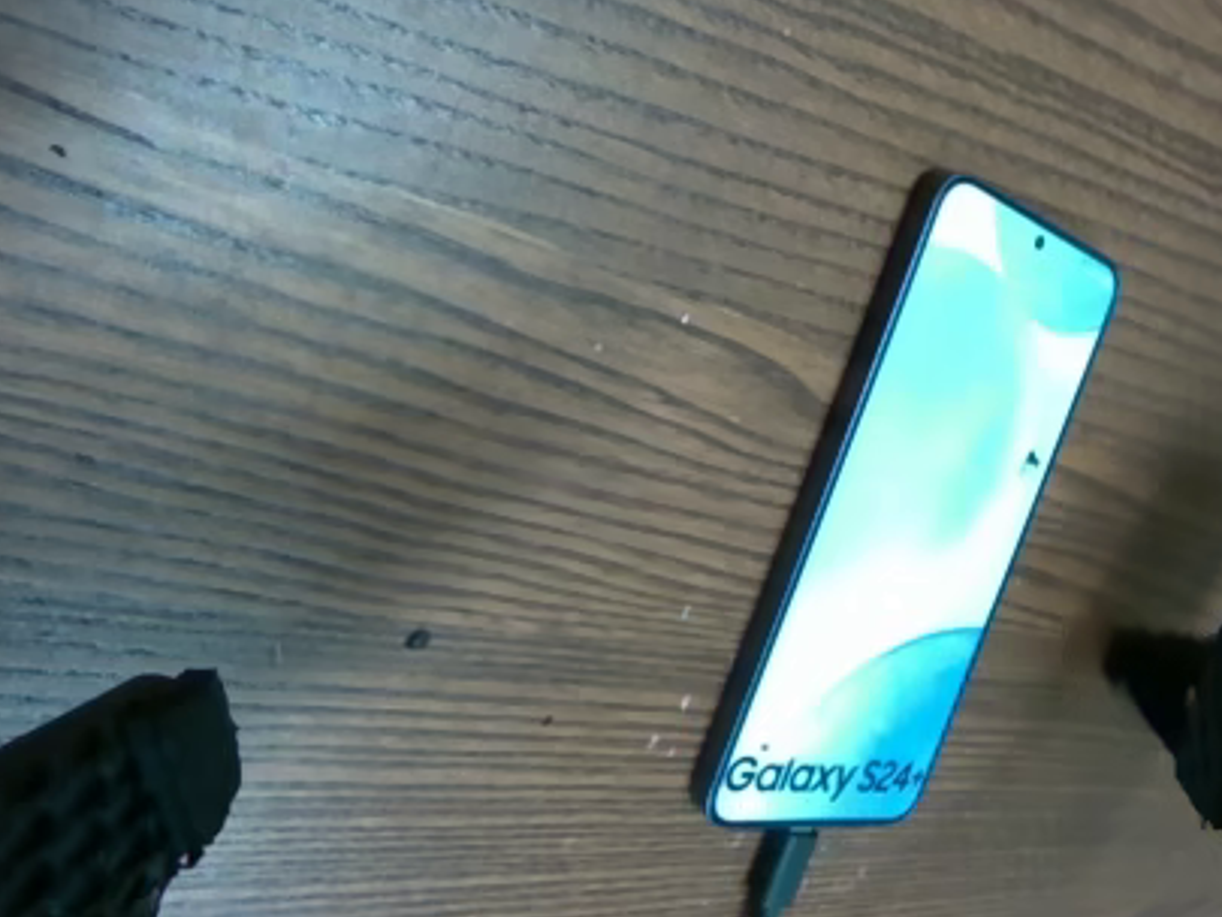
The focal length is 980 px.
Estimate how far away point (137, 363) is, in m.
0.141
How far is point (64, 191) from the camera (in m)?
0.131
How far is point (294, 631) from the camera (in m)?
0.164
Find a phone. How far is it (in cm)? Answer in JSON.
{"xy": [988, 315], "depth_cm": 22.8}
